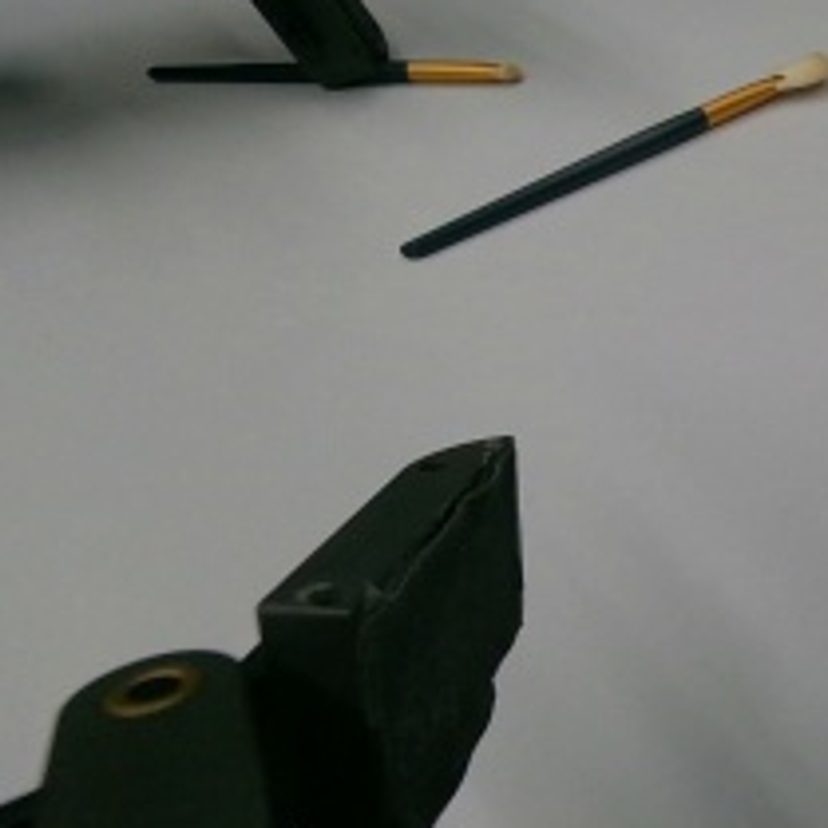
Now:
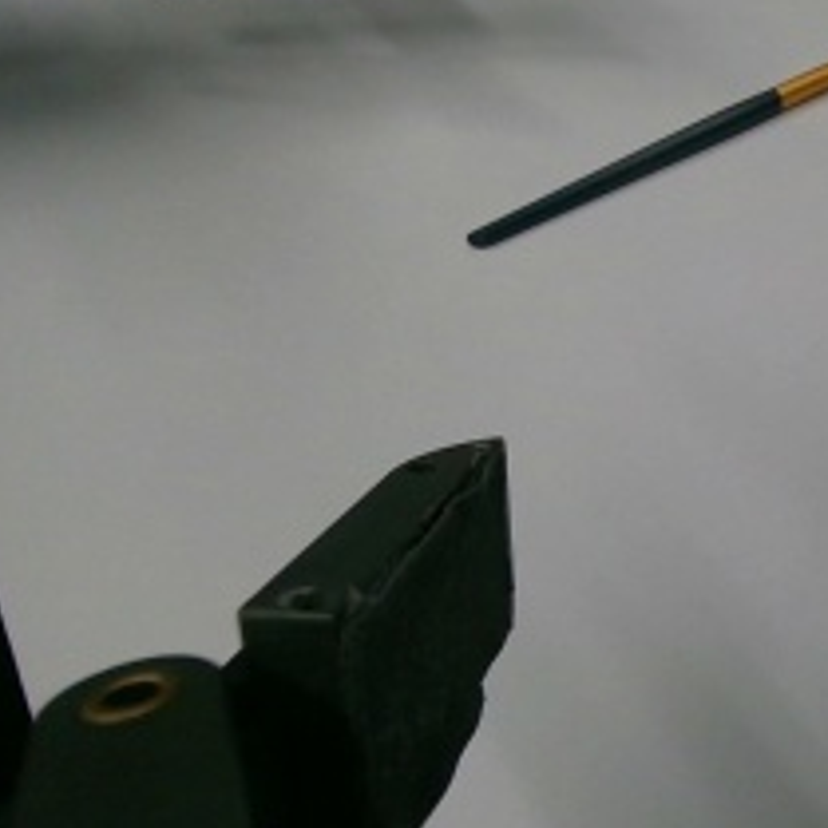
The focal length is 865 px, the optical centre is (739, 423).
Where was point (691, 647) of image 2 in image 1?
[620, 631]
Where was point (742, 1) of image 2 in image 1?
[671, 28]
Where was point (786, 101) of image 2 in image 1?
[711, 119]
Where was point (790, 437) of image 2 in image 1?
[717, 431]
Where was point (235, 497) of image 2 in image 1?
[161, 504]
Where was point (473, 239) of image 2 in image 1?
[406, 251]
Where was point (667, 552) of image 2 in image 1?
[597, 543]
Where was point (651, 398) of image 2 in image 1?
[582, 398]
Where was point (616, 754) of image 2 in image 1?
[546, 736]
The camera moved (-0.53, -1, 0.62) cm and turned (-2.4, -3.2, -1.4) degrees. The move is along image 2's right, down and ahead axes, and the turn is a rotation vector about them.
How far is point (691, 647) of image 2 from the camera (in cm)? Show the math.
Same point in image 1: (620, 631)
Lens distortion: small
Without the rotation = (620, 631) rotated by (2.4, 3.2, 1.4) degrees = (665, 590)
Parallax in y = 590 - 647 = -57 px
Pixels from centre = 590 - 423 = 167 px
Depth = (focal length * move down - pixels from centre * move ahead) / parallax = (865 * (-1) - 167 * 0.62) / (-57) = (-865 - 103.54) / (-57) = -968.54 / (-57) = 17.0 cm
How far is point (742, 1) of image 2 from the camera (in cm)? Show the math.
Same point in image 1: (671, 28)
Lens distortion: small
Without the rotation = (671, 28) rotated by (2.4, 3.2, 1.4) degrees = (729, -17)
Parallax in y = -17 - 1 = -18 px
Pixels from centre = -17 - 423 = -440 px
Depth = (focal length * move down - pixels from centre * move ahead) / parallax = (865 * (-1) - (-440) * 0.62) / (-18) = (-865 - (-272.8)) / (-18) = -592.2 / (-18) = 32.9 cm
